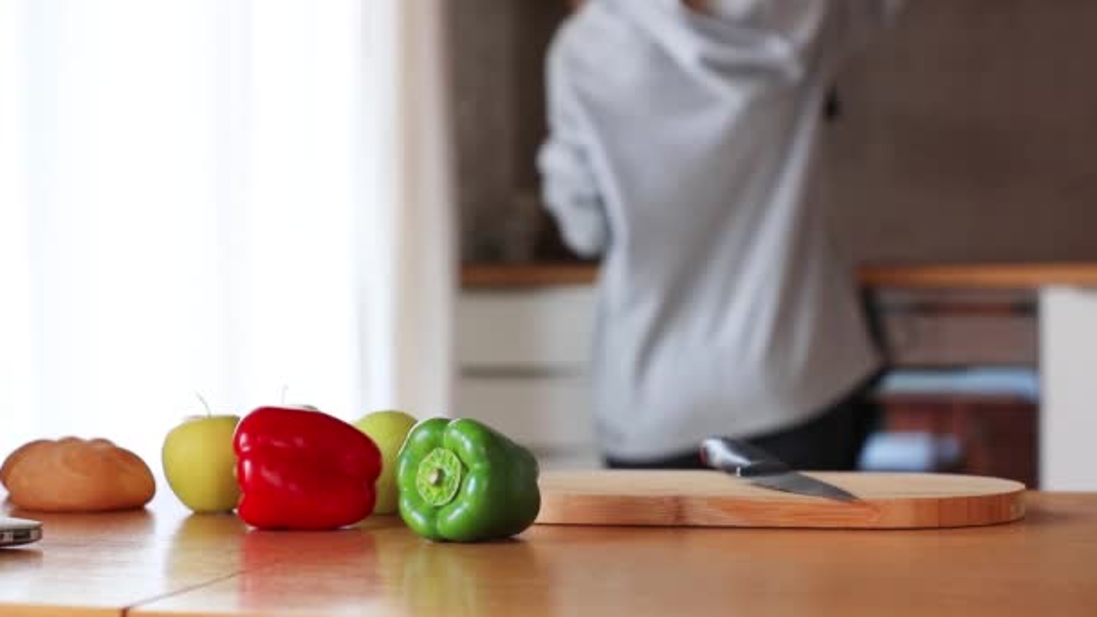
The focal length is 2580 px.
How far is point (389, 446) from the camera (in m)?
1.703
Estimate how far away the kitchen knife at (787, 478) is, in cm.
170.3
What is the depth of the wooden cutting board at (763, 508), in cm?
160.2
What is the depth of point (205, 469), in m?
1.696
